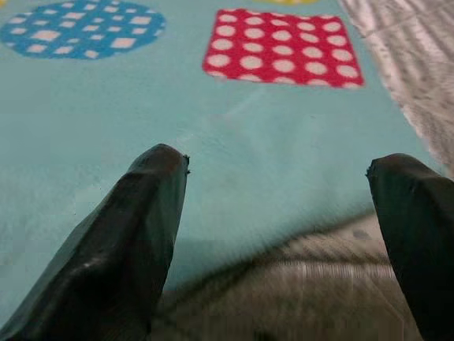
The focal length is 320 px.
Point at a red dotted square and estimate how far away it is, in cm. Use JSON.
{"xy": [256, 46], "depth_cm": 29.7}
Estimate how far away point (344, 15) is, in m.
0.377
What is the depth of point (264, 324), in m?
0.146
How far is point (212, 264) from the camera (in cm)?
13.3
